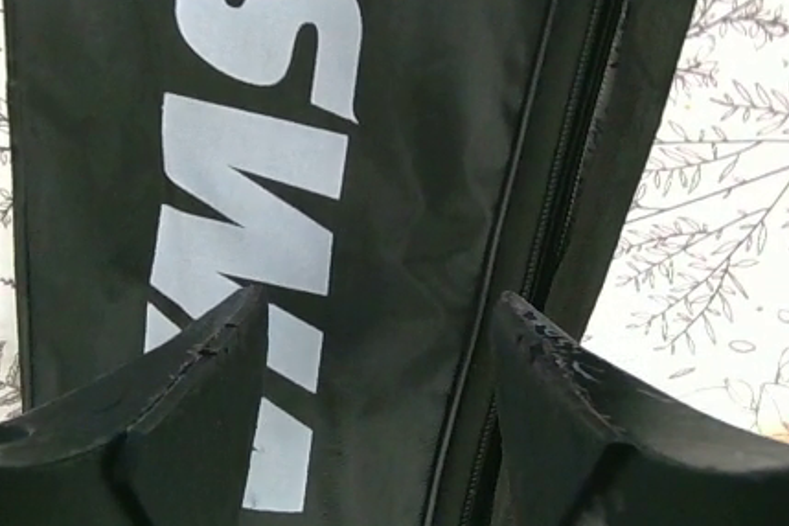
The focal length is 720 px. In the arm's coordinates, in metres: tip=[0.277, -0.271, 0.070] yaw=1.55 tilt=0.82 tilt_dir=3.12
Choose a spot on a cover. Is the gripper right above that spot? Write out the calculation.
Cover: at (401, 43)
Spot straight below the gripper: (378, 280)
Offset right in the picture ≈ 0.006 m
Offset up in the picture ≈ 0.062 m
Picture right, in the arm's axes = (cos(yaw), sin(yaw)) = (cos(1.55), sin(1.55)) = (0.021, 1.000)
Picture up, in the arm's axes = (-sin(yaw), cos(yaw)) = (-1.000, 0.021)
Move = offset right × picture right + offset up × picture up = 0.006 × (0.021, 1.000) + 0.062 × (-1.000, 0.021) = (-0.062, 0.007) m
New position = tip + move = (0.277, -0.271) + (-0.062, 0.007) = (0.215, -0.264) m
Length of the move = √((-0.062)² + 0.007²) = 0.062 m
Lined up (within 0.02 m)? 0.062 ≥ 0.02, so no
